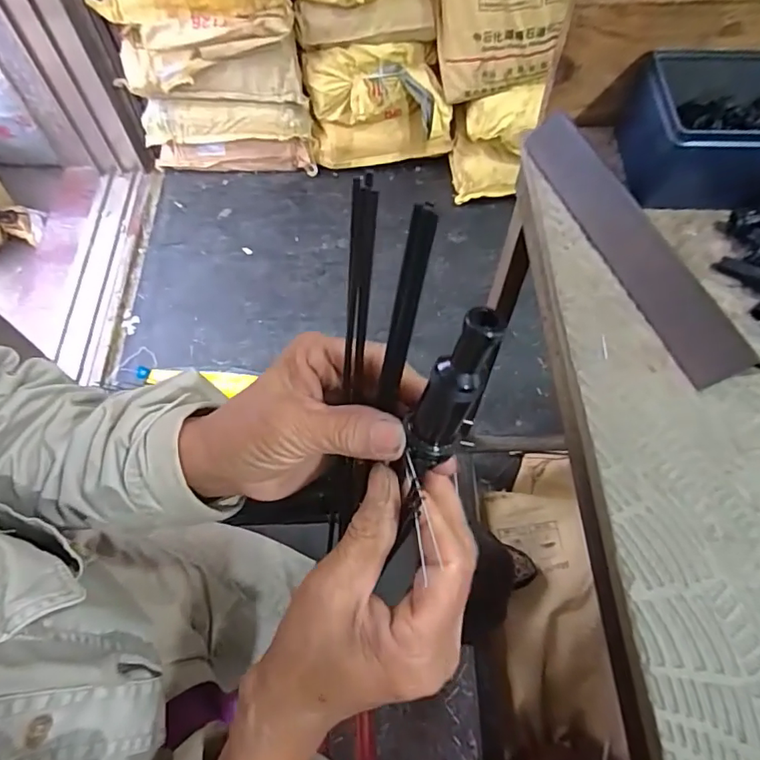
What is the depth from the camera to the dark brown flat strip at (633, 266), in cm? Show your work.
Opposite edges: (536, 129), (731, 378)
Real span across the line of sight ≈ 22.0 cm
Span in the image = √((731 − 536)² + (378 − 129)²) = 316 px
Focal length ≈ 510 px
Depth = focal length × real span ÷ span in the image = 510 × 22.0 ÷ 316 = 35.5 cm
